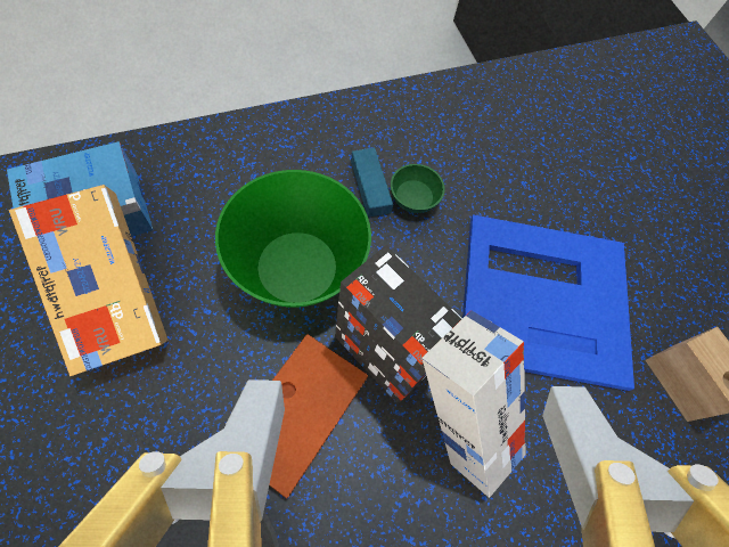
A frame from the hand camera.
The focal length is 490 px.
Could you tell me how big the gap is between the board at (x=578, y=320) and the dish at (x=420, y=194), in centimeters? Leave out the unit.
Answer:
3.6
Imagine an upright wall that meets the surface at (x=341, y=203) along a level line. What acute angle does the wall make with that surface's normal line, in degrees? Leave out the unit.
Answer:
71
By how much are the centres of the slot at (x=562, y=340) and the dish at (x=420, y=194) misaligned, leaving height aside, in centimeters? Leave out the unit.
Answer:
20.1
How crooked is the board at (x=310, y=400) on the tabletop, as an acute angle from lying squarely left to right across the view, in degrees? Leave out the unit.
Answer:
57
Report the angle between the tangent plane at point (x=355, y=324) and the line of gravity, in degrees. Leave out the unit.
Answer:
0
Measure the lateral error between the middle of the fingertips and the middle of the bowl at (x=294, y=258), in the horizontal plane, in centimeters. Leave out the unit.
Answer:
18.5
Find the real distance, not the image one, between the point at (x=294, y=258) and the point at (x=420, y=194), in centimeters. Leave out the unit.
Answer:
14.8
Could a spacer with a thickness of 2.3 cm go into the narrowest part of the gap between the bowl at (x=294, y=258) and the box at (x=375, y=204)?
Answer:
Yep.
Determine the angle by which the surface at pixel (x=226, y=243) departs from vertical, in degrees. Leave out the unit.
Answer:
18
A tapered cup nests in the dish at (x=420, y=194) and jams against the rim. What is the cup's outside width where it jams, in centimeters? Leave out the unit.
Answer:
5.1
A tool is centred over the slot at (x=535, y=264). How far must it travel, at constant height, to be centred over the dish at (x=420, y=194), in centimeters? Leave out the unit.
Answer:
13.8
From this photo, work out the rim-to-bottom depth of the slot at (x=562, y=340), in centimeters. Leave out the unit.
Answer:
0.3
